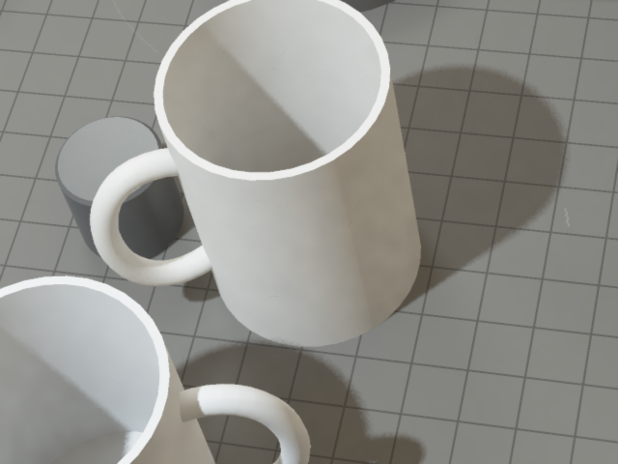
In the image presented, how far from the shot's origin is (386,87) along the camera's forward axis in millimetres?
624

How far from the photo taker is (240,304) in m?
0.70

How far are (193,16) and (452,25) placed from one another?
11.4 cm

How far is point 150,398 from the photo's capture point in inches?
25.95

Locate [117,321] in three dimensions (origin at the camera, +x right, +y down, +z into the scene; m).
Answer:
(-0.064, 0.030, 0.612)

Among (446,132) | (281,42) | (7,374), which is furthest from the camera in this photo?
(446,132)

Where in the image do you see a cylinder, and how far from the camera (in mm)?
(99,157), 713 mm

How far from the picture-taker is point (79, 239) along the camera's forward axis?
0.75 metres

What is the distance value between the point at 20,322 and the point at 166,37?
217mm

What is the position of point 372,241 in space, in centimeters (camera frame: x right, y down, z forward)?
(2.3, 0.3, 66.1)

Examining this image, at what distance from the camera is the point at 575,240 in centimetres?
71.2

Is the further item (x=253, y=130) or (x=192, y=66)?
(x=253, y=130)

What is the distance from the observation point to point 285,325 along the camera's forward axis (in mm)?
692

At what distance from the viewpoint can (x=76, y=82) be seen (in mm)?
791

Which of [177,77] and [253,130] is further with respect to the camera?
[253,130]

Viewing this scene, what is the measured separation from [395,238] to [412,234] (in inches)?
0.87

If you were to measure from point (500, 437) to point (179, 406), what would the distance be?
0.14 meters

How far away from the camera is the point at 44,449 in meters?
0.68
